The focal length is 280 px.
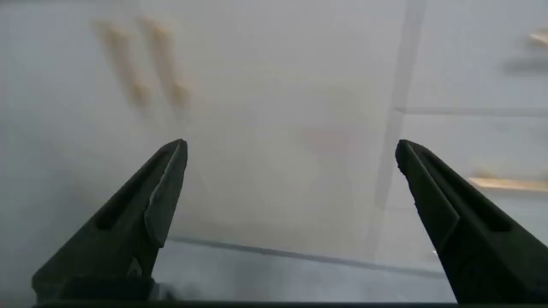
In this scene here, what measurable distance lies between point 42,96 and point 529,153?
924mm

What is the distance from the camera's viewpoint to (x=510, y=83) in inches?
15.76

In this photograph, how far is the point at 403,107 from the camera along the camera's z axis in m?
0.461

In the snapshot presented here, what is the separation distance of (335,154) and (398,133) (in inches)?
4.85

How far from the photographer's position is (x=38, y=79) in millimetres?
543

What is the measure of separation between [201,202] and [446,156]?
56.5 cm

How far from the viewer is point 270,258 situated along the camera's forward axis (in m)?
0.814

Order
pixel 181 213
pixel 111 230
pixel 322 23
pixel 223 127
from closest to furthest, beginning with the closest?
pixel 111 230 → pixel 322 23 → pixel 223 127 → pixel 181 213

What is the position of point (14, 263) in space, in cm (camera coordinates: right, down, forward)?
(-63.1, 27.1, 68.9)

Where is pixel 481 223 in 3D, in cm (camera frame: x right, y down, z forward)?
(6.2, 2.1, 8.3)

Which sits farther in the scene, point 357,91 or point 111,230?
point 357,91

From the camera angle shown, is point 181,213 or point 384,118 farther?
point 181,213

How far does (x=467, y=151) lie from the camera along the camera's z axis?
494mm

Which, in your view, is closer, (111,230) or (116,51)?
(111,230)

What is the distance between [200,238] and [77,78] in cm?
56.3

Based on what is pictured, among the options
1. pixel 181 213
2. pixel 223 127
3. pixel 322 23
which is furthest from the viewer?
pixel 181 213

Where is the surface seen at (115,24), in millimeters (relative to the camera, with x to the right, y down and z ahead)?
(-249, -204, 443)

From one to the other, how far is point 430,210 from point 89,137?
2.344ft

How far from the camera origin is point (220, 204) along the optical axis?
735mm

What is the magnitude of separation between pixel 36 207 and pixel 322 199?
2.408ft

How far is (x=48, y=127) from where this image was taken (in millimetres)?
635

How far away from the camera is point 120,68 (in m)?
0.500

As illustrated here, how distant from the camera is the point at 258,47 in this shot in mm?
435
